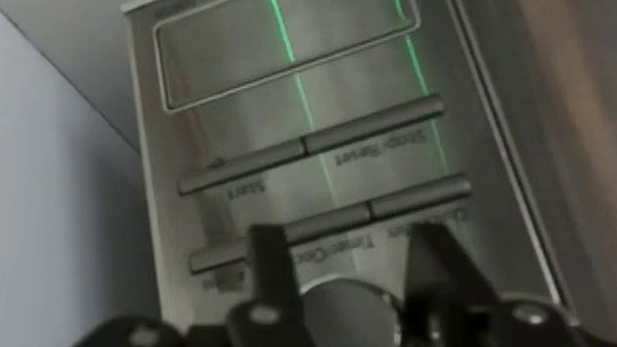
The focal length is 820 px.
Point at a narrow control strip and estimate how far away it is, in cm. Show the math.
Position in the image: (396, 117)
Endpoints: (178, 186), (442, 103)
Apparent span = sqrt((442 - 178)**2 + (186 - 103)**2) = 277 px
Physical span ~ 7.0 cm
Depth = focal length * physical span / apparent span = 820 * 7.0 / 277 = 20.7 cm
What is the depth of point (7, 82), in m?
0.26
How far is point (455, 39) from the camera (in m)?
0.20
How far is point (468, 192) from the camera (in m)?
0.19
